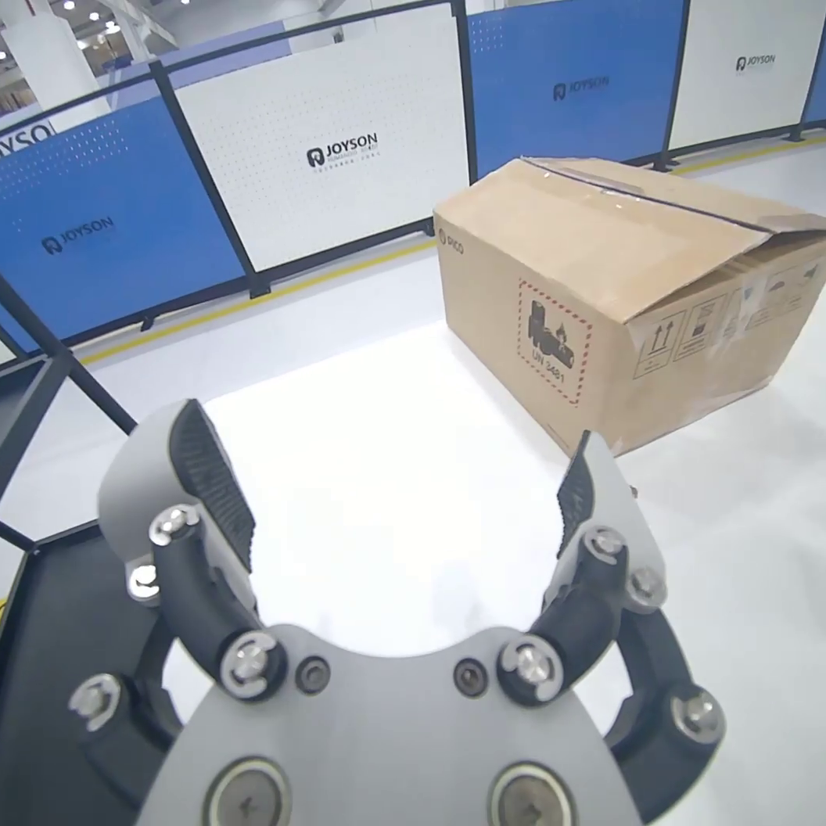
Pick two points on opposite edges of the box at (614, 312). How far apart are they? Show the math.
True size ≈ 36.4 cm
Edge pixels: (439, 268), (786, 357)
Size in the image = √((786 - 439)² + (357 - 268)²) = 358 px
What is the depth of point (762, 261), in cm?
24.0
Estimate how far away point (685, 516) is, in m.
0.298
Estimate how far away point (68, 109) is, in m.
1.604
